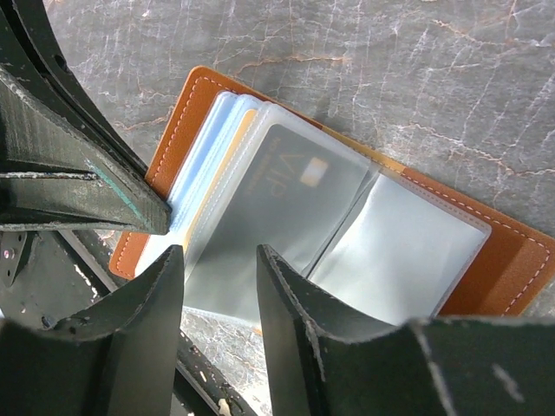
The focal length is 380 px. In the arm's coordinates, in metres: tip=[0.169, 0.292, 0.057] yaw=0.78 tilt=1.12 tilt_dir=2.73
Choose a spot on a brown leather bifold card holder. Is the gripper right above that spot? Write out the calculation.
Brown leather bifold card holder: pixel (518, 260)
Going straight down, the gripper lands at: (228, 252)
Error right in the picture ≈ 0.095 m
Error up in the picture ≈ -0.004 m
Picture right, in the arm's axes = (cos(yaw), sin(yaw)) = (cos(0.78), sin(0.78)) = (0.711, 0.703)
Picture up, in the arm's axes = (-sin(yaw), cos(yaw)) = (-0.703, 0.711)
Move = error right × picture right + error up × picture up = 0.095 × (0.711, 0.703) + (-0.004) × (-0.703, 0.711) = (0.070, 0.064) m
New position = tip + move = (0.169, 0.292) + (0.070, 0.064) = (0.239, 0.356) m
Length of the move = √(0.070² + 0.064²) = 0.095 m
Lined up (within 0.02 m)? 0.095 ≥ 0.02, so no
